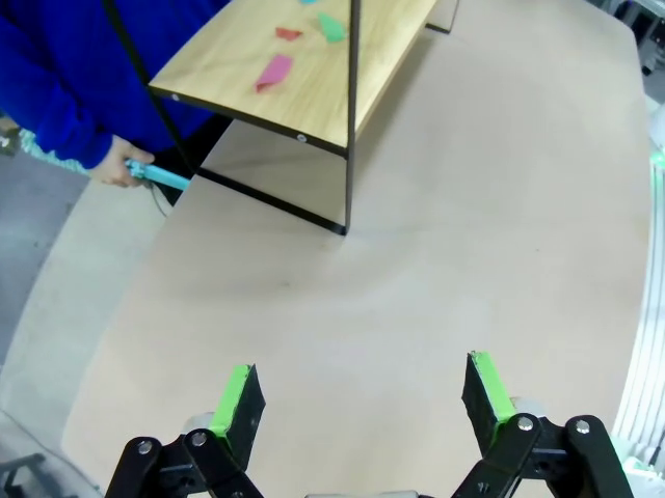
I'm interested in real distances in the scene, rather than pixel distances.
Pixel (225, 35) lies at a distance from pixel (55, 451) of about 168 cm.
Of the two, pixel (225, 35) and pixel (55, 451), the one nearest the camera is pixel (225, 35).
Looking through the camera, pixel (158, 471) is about 8 cm away.
